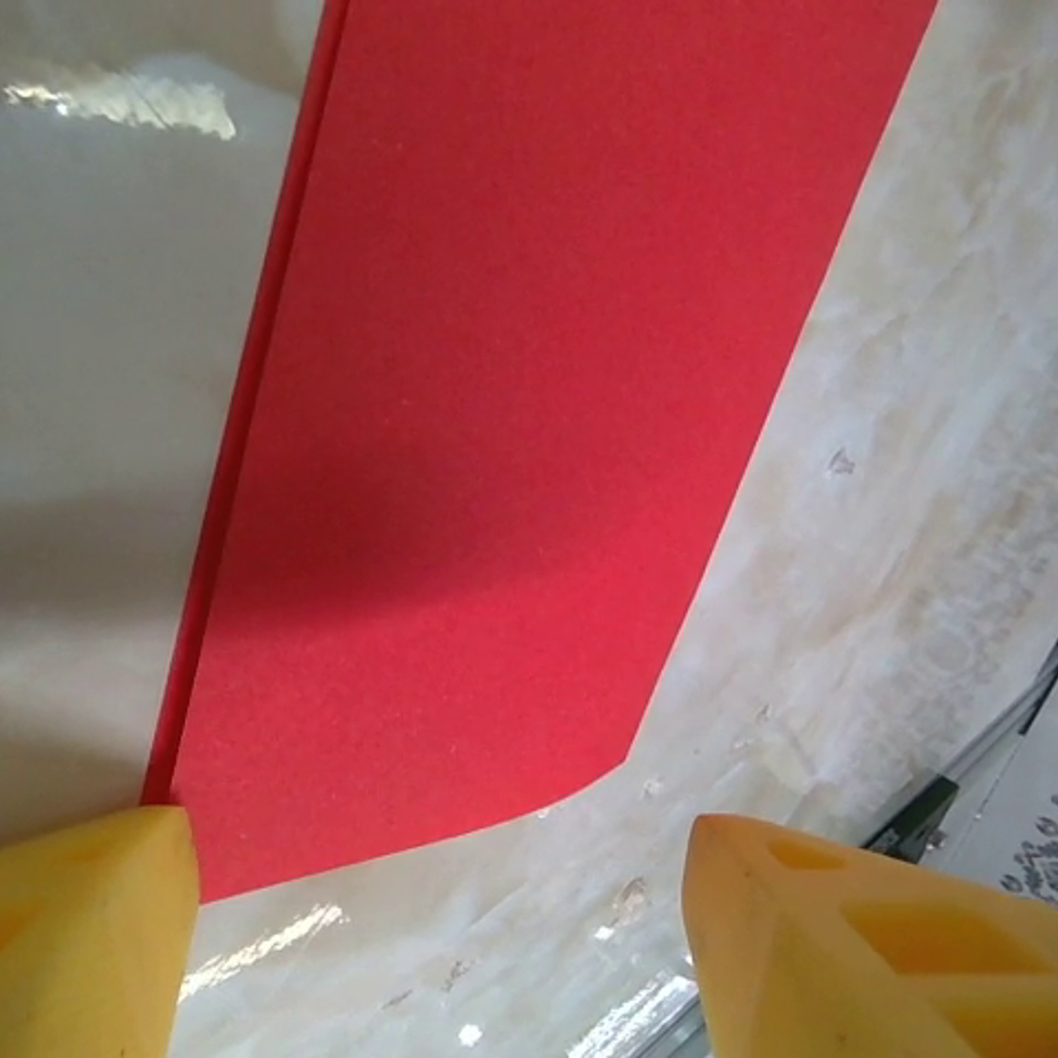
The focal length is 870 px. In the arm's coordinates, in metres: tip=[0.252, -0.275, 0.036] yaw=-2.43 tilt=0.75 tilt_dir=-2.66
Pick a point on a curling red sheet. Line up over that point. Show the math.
Curling red sheet: pixel (560, 214)
Where the gripper would land: (326, 740)
Error right in the picture ≈ 0.036 m
Error up in the picture ≈ 0.057 m
Picture right, in the arm's axes = (cos(yaw), sin(yaw)) = (cos(-2.43), sin(-2.43)) = (-0.757, -0.653)
Picture up, in the arm's axes = (-sin(yaw), cos(yaw)) = (0.653, -0.757)
Move = error right × picture right + error up × picture up = 0.036 × (-0.757, -0.653) + 0.057 × (0.653, -0.757) = (0.010, -0.067) m
Target = tip + move = (0.252, -0.275) + (0.010, -0.067) = (0.262, -0.342) m
Distance to move = √(0.010² + (-0.067)²) = 0.068 m
Lined up before the move (within 0.02 m)? 0.068 ≥ 0.02, so no
